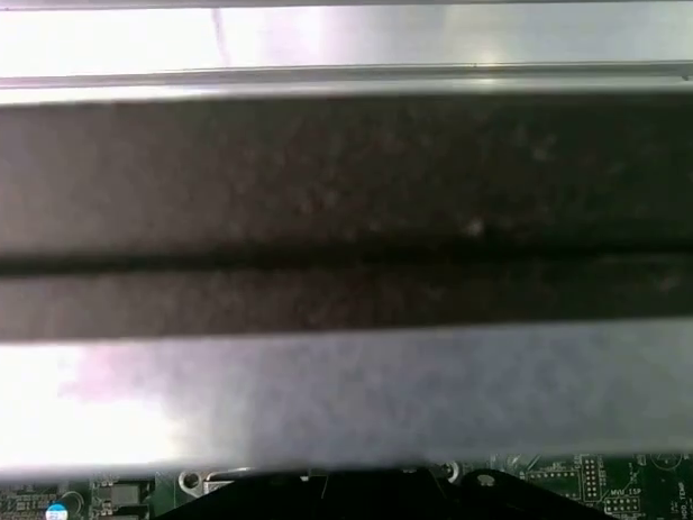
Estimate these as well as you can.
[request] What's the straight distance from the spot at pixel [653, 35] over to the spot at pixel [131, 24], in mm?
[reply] It's about 247 millimeters.
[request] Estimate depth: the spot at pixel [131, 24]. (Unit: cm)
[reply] Roughly 20.5 centimeters.
